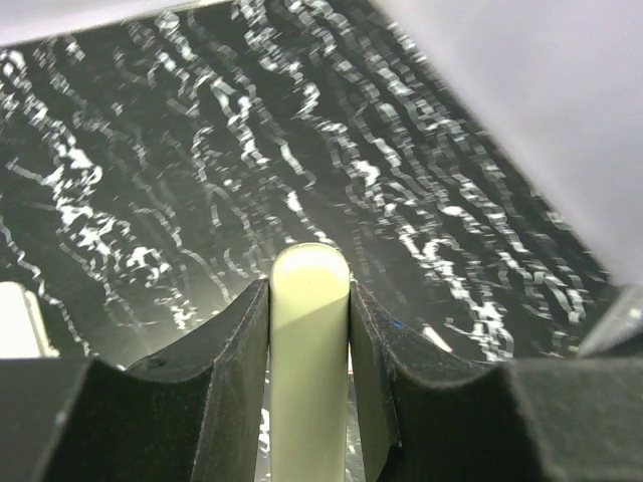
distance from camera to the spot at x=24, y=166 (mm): 422
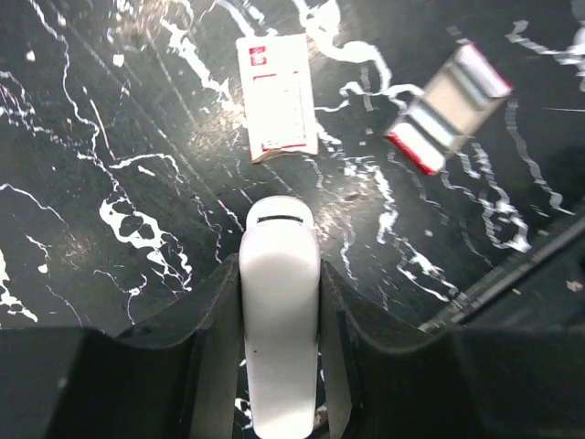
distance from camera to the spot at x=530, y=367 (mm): 32
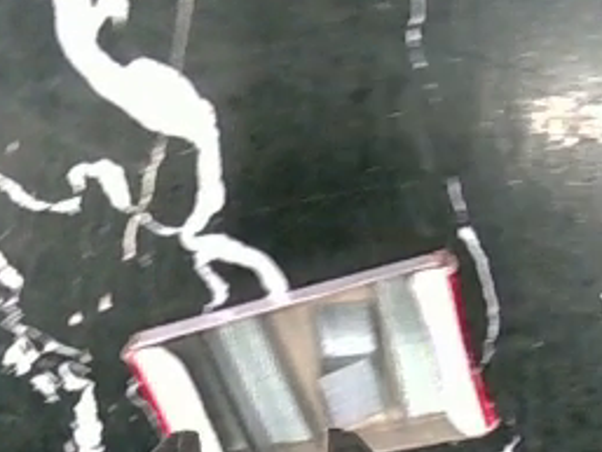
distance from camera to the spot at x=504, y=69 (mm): 172
